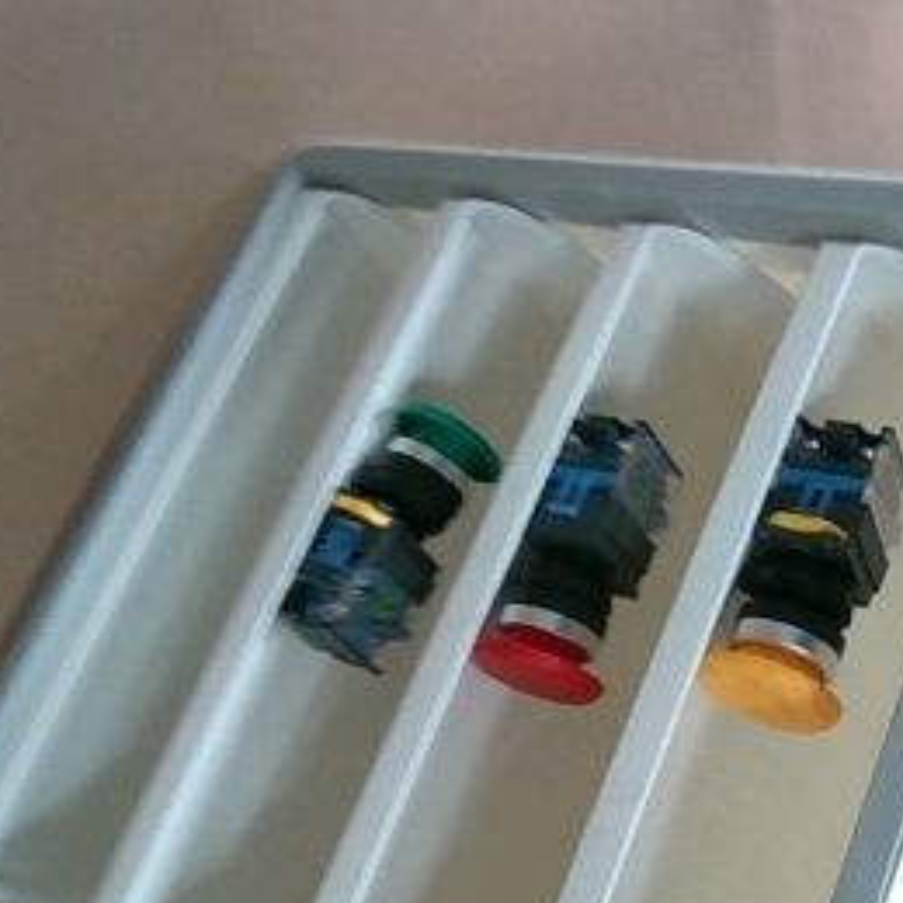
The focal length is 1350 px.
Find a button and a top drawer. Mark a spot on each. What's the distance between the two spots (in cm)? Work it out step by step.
Button: pixel (783, 616), depth: about 33.6 cm
Top drawer: pixel (876, 883), depth: about 28.1 cm
Gap in the image plane: about 5.4 cm
Depth gap = 33.6 - 28.1 = 5.5 cm
Total distance = sqrt(gap in the image plane^2 + depth gap^2) = sqrt(5.4^2 + 5.5^2) = 7.7 cm
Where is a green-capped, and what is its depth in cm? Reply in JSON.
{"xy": [387, 536], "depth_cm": 39.0}
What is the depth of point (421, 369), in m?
0.425
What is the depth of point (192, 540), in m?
0.438
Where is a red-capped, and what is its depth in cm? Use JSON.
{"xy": [560, 609], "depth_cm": 35.9}
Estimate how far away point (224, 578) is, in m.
0.439
